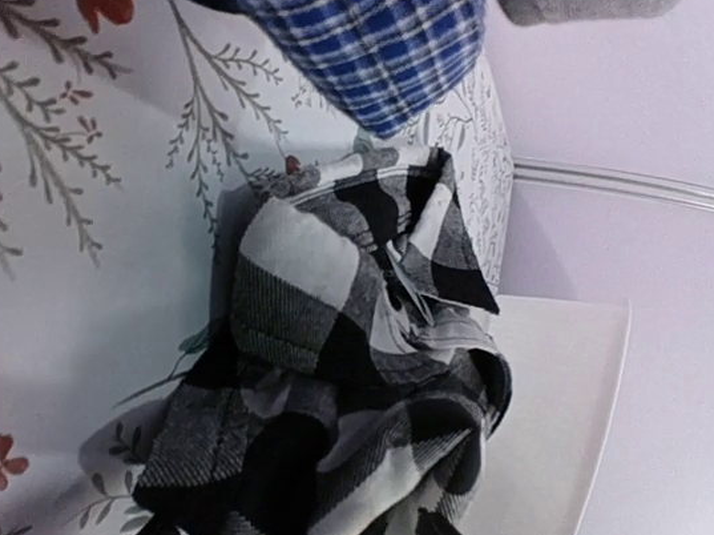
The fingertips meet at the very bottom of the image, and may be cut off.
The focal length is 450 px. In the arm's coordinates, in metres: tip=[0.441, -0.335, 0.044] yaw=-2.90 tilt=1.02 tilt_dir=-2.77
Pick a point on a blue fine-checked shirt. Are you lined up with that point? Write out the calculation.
Blue fine-checked shirt: at (382, 53)
Spot straight below the gripper: (295, 532)
Offset right in the picture ≈ 0.010 m
Offset up in the picture ≈ 0.096 m
Picture right, in the arm's axes = (cos(yaw), sin(yaw)) = (cos(-2.90), sin(-2.90)) = (-0.971, -0.239)
Picture up, in the arm's axes = (-sin(yaw), cos(yaw)) = (0.239, -0.971)
Move = offset right · picture right + offset up · picture up = 0.010 · (-0.971, -0.239) + 0.096 · (0.239, -0.971) = (0.013, -0.096) m
Target = tip + move = (0.441, -0.335) + (0.013, -0.096) = (0.454, -0.431) m
Distance to move = √(0.013² + (-0.096)²) = 0.097 m
Lined up (within 0.02 m)? 0.097 ≥ 0.02, so no
